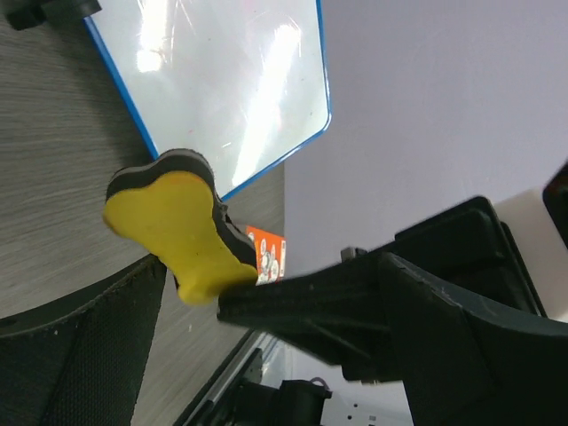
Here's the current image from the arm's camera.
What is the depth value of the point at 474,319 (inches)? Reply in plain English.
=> Roughly 3 inches from the viewpoint.
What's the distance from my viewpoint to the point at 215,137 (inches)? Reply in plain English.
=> Looks like 12 inches.
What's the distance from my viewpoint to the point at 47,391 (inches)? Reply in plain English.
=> Estimated at 3 inches.
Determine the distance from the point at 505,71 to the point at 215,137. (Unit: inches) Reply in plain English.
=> 22 inches
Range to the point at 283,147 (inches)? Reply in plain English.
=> Around 15 inches.
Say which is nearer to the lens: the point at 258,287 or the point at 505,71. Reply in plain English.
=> The point at 258,287 is closer.
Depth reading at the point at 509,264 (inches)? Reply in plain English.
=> The camera is 5 inches from the point at 509,264.
